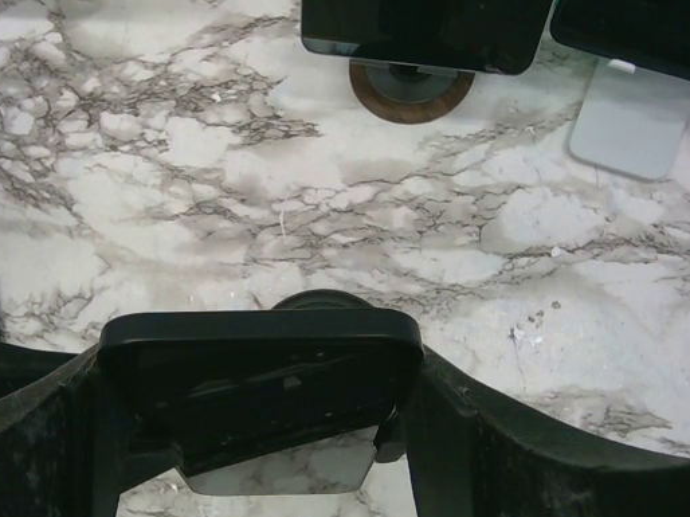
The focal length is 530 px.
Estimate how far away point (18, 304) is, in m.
0.420
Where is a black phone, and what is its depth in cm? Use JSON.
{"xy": [255, 384], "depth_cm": 12.3}
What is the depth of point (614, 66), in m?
0.334
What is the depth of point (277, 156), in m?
0.406
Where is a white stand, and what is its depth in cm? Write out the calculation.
Location: (631, 118)
Endpoints: (581, 104), (681, 136)
Span in the image = √((681 - 581)² + (136 - 104)²) = 105 px
Physical span ≈ 6.8 cm
Depth = focal length × physical span / span in the image = 530 × 6.8 / 105 = 34.3 cm
